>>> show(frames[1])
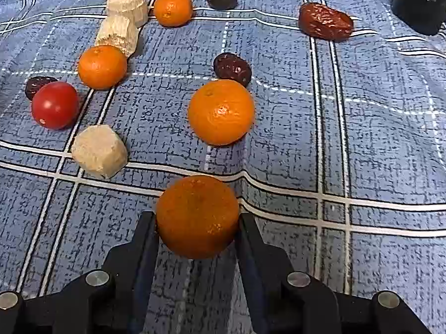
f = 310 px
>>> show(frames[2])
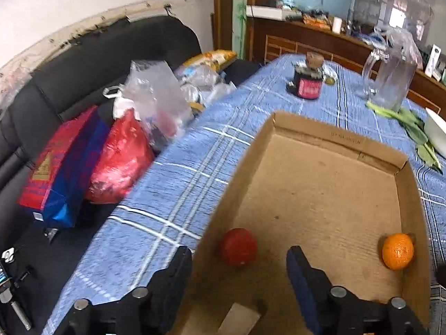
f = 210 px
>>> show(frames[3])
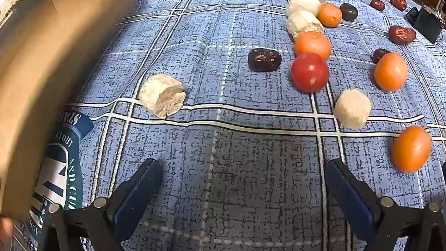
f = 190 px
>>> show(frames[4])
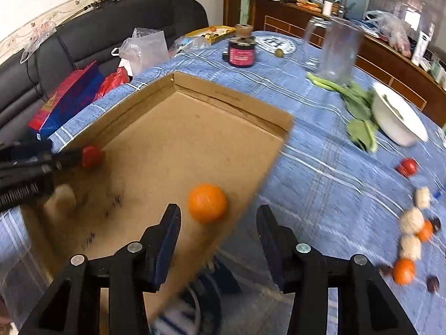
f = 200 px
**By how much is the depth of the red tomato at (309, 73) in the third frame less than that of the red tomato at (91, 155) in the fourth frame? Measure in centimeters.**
8.0 centimeters

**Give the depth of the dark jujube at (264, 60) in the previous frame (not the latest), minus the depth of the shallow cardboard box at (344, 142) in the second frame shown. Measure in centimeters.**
-10.3 centimeters

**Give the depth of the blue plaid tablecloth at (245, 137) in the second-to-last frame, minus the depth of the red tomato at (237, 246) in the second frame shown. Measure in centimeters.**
-3.7 centimeters

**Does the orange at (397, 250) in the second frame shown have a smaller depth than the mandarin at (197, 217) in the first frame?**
No

